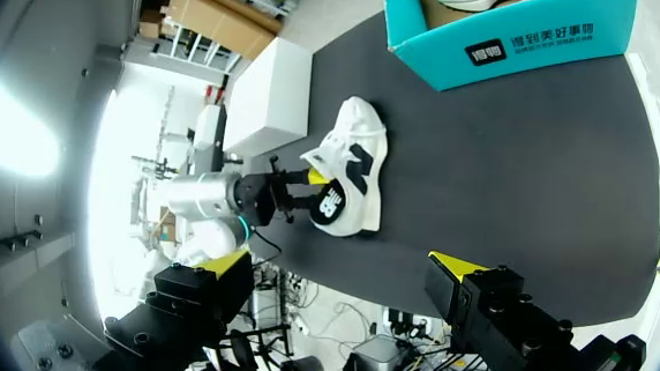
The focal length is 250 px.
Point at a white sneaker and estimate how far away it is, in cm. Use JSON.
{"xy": [347, 157], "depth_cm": 45.0}
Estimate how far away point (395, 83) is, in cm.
49.5
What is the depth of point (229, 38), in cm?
303.6
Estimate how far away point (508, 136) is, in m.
0.316
